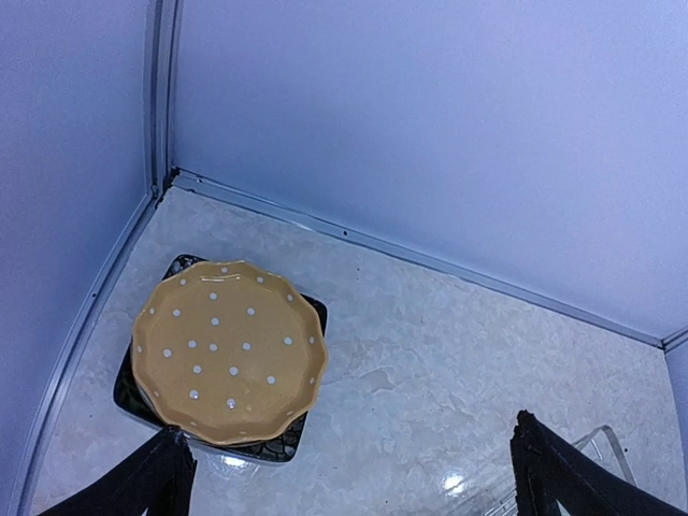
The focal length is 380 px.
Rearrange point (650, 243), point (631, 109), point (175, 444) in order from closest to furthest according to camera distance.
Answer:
point (175, 444) → point (631, 109) → point (650, 243)

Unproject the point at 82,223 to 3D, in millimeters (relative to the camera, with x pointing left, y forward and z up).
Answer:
(293, 353, 39)

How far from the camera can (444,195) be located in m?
0.502

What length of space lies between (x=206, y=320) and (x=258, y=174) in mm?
238

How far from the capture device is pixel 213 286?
394mm

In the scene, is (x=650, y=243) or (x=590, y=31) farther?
(x=650, y=243)

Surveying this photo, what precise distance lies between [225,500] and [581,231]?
0.590 meters

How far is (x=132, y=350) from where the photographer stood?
319mm

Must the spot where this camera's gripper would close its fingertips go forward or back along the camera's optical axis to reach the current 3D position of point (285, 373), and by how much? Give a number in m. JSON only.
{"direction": "forward", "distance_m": 0.272}

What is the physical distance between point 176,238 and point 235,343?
175 millimetres

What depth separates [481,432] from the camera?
1.423 ft

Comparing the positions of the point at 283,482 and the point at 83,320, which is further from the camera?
the point at 83,320

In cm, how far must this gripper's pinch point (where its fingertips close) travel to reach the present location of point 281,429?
25.7

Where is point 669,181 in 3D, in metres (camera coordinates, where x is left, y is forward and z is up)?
(-0.471, 0.403, 0.112)

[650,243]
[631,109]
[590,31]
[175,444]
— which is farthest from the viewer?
[650,243]

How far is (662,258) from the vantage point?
520 mm

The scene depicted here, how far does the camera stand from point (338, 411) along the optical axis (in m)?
0.398

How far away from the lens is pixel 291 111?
0.433 m

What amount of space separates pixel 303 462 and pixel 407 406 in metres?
0.143

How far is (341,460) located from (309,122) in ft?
1.282

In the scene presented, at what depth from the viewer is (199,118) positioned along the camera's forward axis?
45.5cm

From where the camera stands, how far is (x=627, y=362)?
2.009ft

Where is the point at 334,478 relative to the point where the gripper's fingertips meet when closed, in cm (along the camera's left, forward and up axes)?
(1.2, 25.7, -17.9)

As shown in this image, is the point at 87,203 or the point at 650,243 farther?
the point at 650,243

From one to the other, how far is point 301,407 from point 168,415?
0.127m

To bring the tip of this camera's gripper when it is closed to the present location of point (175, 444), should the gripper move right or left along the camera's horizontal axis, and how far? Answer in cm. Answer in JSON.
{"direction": "left", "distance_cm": 4.7}

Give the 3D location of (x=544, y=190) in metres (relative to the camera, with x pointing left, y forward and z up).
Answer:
(-0.273, 0.466, 0.093)
